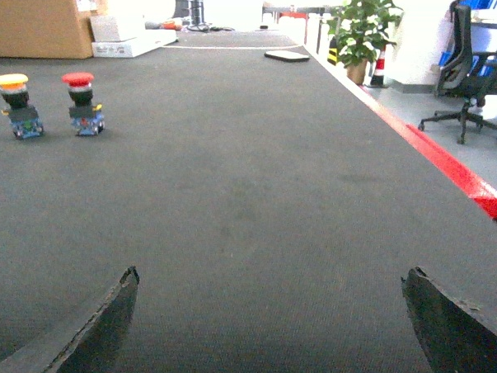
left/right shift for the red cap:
224 millimeters left
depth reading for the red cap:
428 millimeters
